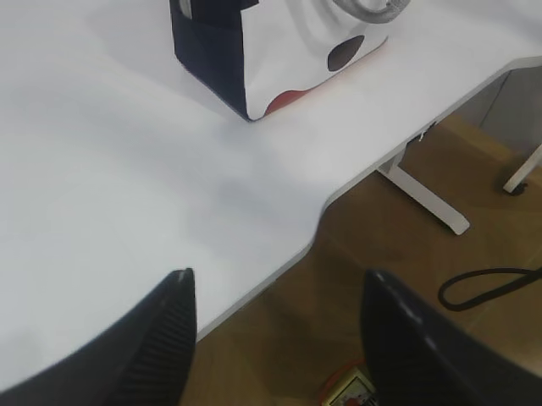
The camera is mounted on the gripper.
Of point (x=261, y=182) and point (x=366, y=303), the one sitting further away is point (x=261, y=182).
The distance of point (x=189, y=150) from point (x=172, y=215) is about 6 centimeters.
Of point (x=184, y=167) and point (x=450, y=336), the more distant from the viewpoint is point (x=184, y=167).
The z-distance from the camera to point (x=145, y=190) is 30 centimeters.
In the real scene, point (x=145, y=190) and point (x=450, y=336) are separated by 25 centimeters, point to point.
